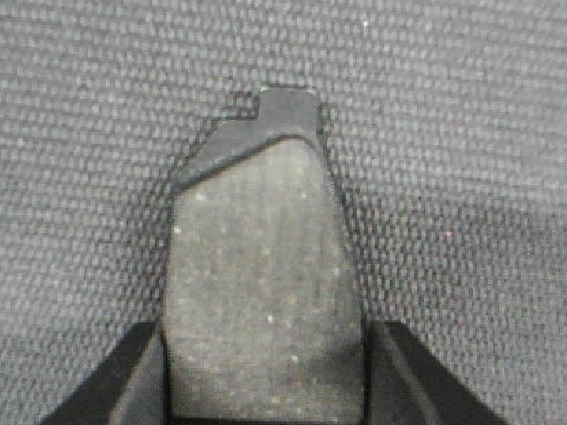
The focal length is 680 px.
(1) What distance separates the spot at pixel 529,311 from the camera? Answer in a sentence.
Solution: The depth is 0.131 m.
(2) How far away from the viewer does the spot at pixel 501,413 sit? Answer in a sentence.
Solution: It's about 0.135 m away.
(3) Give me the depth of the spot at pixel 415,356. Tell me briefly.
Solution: 0.103 m, roughly.
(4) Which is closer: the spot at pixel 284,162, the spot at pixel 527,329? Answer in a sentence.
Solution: The spot at pixel 284,162 is the nearer one.
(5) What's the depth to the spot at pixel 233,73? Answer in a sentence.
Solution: It's about 0.118 m away.
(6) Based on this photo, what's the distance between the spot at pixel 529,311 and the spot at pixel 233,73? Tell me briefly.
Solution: Straight line: 0.071 m.
